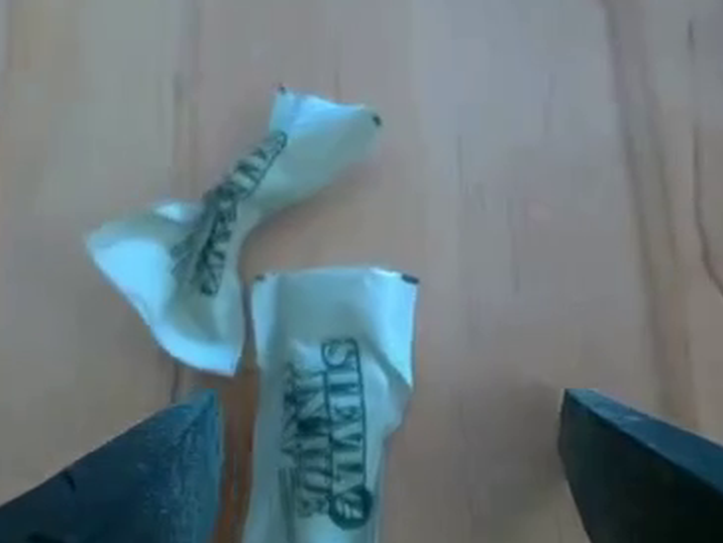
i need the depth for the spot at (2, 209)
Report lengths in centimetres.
About 13 cm from the camera.
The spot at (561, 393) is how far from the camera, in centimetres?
I'd say 11 cm.
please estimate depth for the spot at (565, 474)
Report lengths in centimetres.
Depth: 11 cm.
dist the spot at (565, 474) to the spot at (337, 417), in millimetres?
Approximately 39 mm.
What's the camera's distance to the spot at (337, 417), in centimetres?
11 cm from the camera.
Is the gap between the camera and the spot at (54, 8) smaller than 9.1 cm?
No.
